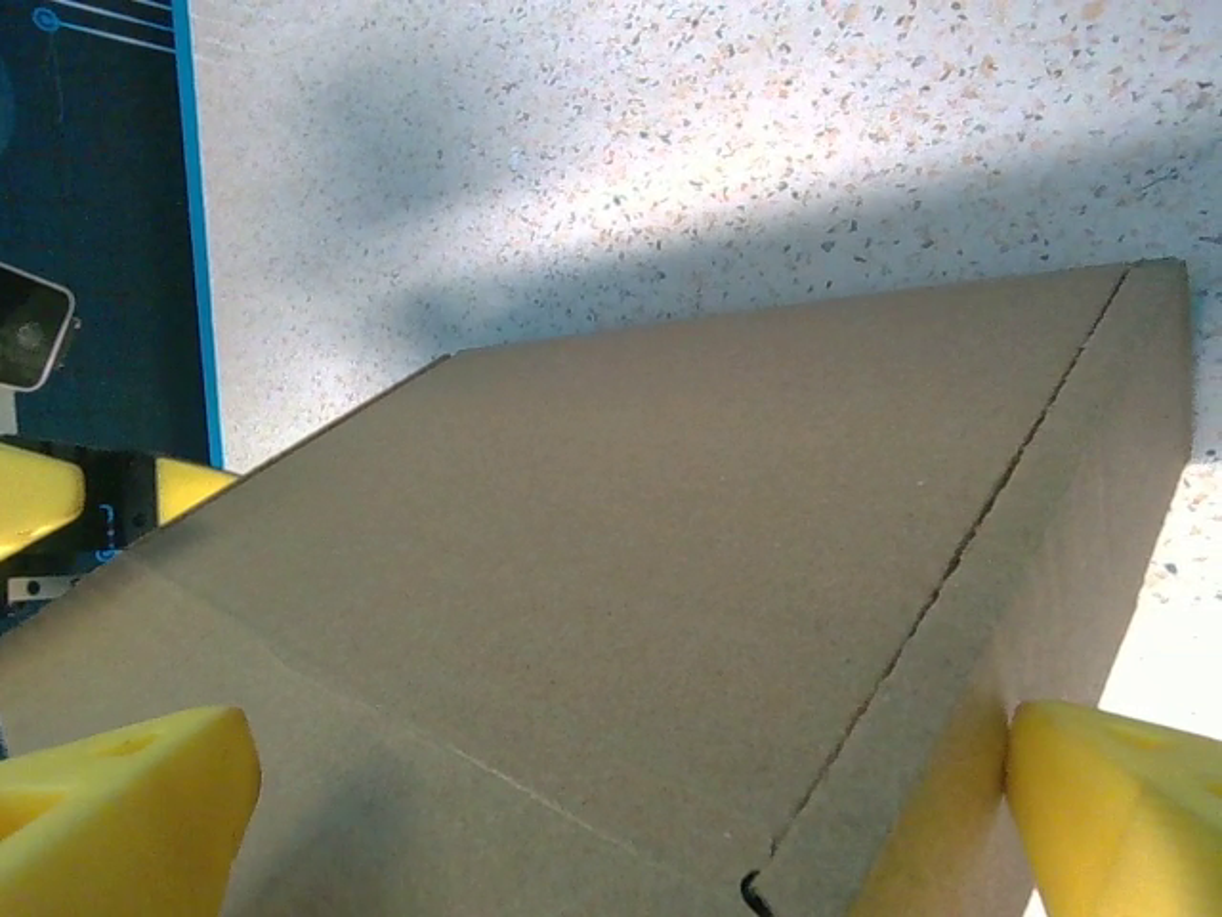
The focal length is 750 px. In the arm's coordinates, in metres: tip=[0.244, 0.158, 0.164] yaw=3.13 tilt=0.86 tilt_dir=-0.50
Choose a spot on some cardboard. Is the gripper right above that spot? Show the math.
Cardboard: at (632, 575)
Going straight down, the gripper lands at: (624, 743)
Error right in the picture ≈ -0.020 m
Error up in the picture ≈ 0.014 m
Picture right, in the arm's axes = (cos(yaw), sin(yaw)) = (cos(3.13), sin(3.13)) = (-1.000, 0.012)
Picture up, in the arm's axes = (-sin(yaw), cos(yaw)) = (-0.012, -1.000)
Move = error right × picture right + error up × picture up = -0.020 × (-1.000, 0.012) + 0.014 × (-0.012, -1.000) = (0.020, -0.014) m
Goal = tip + move = (0.244, 0.158) + (0.020, -0.014) = (0.264, 0.144) m
Distance to move = √(0.020² + (-0.014)²) = 0.024 m
Lined up (within 0.02 m)? 0.024 ≥ 0.02, so no
